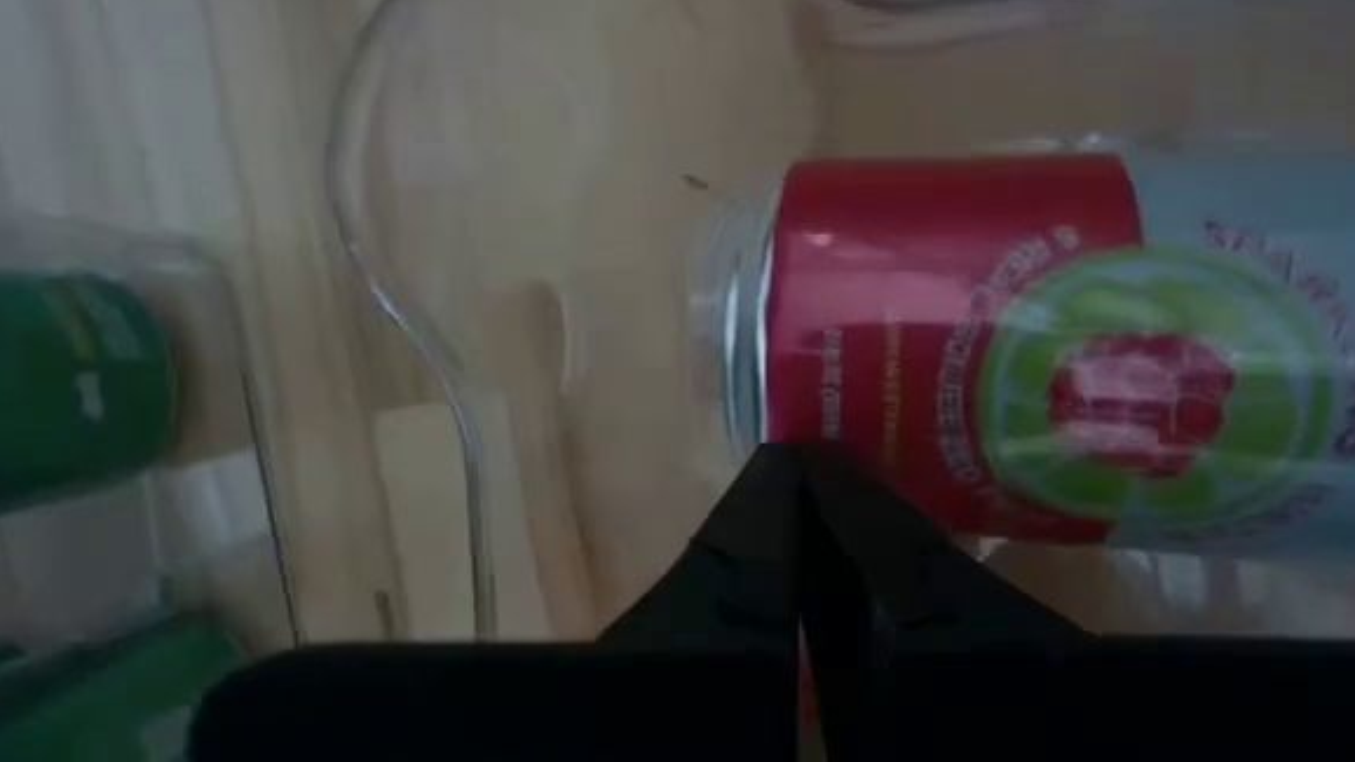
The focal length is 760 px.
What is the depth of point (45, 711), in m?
0.173
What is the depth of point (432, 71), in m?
0.198
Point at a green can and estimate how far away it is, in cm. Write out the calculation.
Position in the image: (64, 343)
Edges: (67, 275), (67, 495)
Span in pixels = 495 − 275 = 220 px
True span ≈ 5.9 cm
Distance from the camera = focal length × true span / span in pixels = 760 × 5.9 / 220 = 20.4 cm
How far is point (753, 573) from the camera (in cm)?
6.7
